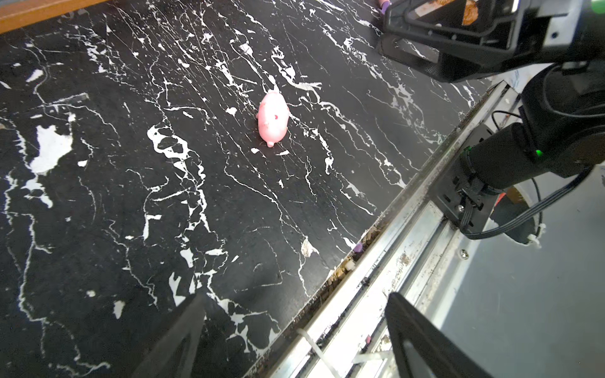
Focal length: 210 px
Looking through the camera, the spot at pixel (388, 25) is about 154 mm away.
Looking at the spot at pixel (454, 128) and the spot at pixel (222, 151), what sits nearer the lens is the spot at pixel (222, 151).
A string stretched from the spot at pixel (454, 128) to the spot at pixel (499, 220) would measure 141 mm.
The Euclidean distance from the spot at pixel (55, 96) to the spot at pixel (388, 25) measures 281 mm.
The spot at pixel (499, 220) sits 282 mm from the camera.
